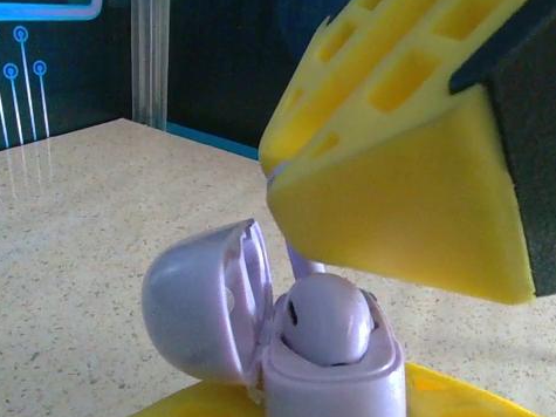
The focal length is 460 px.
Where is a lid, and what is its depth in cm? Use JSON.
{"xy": [206, 286], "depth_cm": 5.6}
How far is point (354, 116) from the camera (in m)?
0.066
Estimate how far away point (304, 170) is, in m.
0.068
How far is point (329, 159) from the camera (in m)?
0.064
